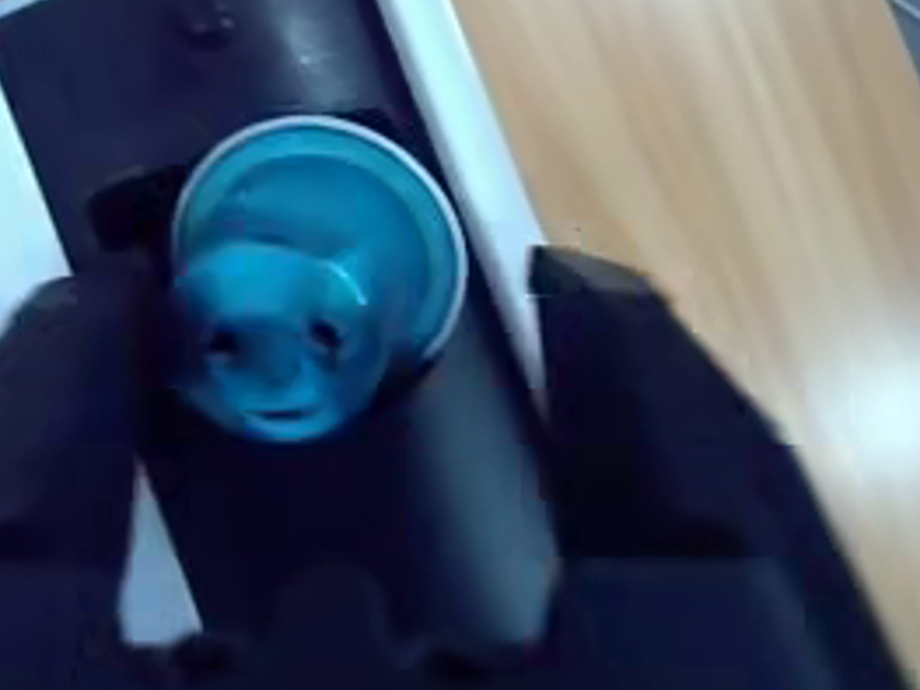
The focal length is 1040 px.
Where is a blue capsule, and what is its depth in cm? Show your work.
Pixel: (295, 295)
Opposite edges: (318, 117), (318, 439)
Apparent size = 439 - 117 = 322 px
Physical size: about 3.4 cm
Depth = focal length * physical size / apparent size = 1040 * 3.4 / 322 = 11.0 cm
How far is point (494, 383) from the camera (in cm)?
12.3
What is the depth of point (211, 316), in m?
0.103
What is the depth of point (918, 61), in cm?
148.0
